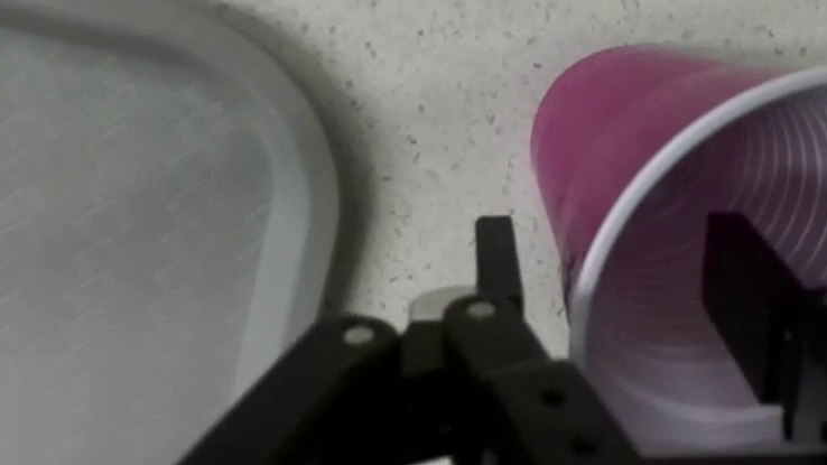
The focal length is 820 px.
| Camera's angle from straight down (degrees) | 23 deg |
